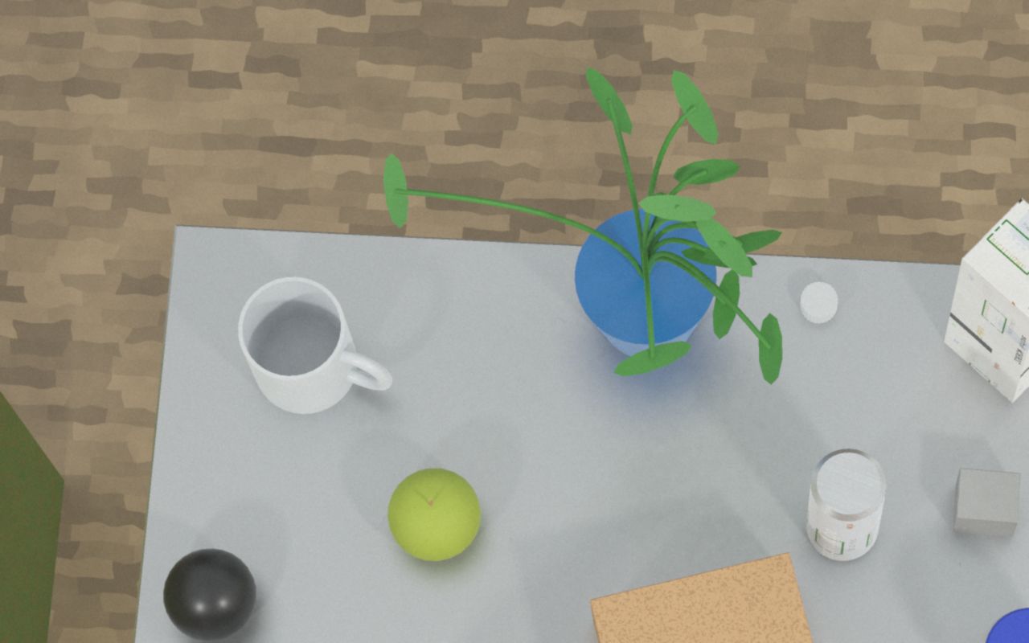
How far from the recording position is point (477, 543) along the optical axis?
8.790 feet

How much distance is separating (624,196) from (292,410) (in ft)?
3.47

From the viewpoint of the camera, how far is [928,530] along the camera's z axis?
2664mm

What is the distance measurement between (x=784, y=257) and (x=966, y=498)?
24.3 centimetres

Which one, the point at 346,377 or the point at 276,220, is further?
the point at 276,220

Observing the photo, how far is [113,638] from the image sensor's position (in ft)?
11.83

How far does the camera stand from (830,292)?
8.866 feet

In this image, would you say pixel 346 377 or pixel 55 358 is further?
pixel 55 358

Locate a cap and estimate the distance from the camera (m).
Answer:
(818,302), 2.701 m

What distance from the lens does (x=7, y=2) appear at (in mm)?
3808

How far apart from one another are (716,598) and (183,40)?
1.40 m

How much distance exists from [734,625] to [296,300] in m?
0.41

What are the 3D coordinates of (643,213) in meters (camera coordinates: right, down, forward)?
(0.095, -0.079, 2.647)

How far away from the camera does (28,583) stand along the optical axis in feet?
11.49

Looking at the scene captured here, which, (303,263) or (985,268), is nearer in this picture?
(985,268)

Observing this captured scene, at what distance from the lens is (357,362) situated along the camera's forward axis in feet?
8.65

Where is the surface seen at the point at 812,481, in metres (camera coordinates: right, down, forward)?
(0.210, 0.113, 2.545)

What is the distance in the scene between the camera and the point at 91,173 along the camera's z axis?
3748mm

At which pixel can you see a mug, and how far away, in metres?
(303, 347), 2.726 metres
